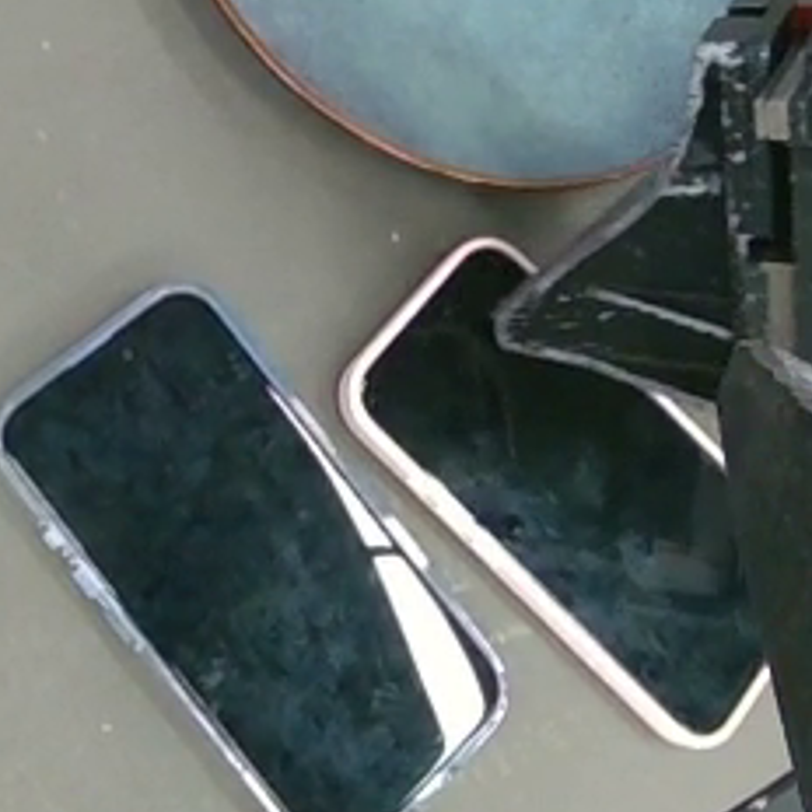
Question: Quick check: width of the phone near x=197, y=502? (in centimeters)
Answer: 7.2 centimeters

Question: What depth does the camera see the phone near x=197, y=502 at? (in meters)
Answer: 0.360 meters

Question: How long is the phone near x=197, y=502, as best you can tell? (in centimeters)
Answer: 15.0 centimeters

